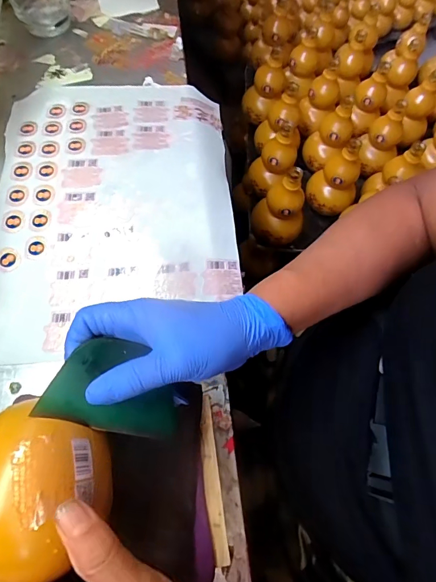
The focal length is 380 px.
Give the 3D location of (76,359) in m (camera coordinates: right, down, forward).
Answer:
(-0.092, 0.045, 0.250)

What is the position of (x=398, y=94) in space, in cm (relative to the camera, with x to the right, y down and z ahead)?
(44.1, -48.0, 94.0)

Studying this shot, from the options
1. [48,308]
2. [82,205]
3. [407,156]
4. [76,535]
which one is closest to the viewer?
[76,535]

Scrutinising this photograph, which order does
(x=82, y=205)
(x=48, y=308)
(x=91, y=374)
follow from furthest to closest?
1. (x=82, y=205)
2. (x=48, y=308)
3. (x=91, y=374)

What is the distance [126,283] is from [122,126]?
0.731 ft

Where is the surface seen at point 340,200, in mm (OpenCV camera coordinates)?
(250, -186, 785)

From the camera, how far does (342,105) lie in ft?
2.474

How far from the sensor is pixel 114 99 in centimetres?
51.7

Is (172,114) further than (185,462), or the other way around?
(172,114)

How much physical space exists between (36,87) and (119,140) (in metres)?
0.156

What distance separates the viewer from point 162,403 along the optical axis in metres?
0.271

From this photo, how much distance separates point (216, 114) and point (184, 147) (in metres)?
0.090

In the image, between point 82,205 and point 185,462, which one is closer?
point 185,462

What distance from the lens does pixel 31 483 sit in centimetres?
19.9

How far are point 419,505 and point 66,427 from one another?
0.220 meters

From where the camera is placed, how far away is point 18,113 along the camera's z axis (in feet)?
1.634

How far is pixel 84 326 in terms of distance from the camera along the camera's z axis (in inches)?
10.28

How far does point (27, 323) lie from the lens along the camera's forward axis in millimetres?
394

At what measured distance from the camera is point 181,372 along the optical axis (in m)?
0.247

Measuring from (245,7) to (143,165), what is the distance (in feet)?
4.072

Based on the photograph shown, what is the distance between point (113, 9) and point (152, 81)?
0.217 meters

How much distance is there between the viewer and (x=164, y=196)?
46.4cm
